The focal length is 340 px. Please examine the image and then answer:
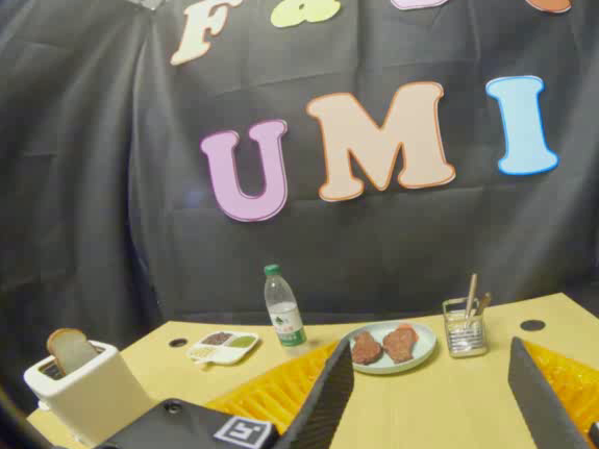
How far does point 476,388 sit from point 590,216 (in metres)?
0.627

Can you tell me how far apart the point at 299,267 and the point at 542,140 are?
0.818 m

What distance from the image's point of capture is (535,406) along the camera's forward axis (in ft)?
0.267

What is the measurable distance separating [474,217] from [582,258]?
34.7 centimetres

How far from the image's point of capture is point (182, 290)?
1157 mm

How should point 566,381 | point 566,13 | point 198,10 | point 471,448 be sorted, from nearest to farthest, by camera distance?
point 566,381 < point 471,448 < point 566,13 < point 198,10

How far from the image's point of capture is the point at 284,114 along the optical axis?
0.972 metres

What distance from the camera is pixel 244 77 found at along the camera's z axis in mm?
1008

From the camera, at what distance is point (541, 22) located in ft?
2.166

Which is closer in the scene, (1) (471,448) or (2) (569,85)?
(1) (471,448)

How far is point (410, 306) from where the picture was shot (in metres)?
0.924

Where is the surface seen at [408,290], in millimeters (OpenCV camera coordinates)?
(301, 217, 919)

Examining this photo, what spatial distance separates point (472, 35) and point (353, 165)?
560mm

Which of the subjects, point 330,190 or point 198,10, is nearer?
point 330,190

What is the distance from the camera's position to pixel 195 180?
111.3cm

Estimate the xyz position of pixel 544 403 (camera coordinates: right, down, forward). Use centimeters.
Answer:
(6.9, 6.9, 7.4)

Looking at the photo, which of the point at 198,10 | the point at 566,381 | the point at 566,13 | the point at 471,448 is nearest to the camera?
the point at 566,381

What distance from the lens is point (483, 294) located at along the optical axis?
0.821m

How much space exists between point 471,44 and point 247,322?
120.3cm

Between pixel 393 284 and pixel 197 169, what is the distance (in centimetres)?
75.2

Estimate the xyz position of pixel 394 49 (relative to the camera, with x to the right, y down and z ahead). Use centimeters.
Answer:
(22.4, -57.5, 83.6)

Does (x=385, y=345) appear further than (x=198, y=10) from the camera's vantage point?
No

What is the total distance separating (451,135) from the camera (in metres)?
0.815
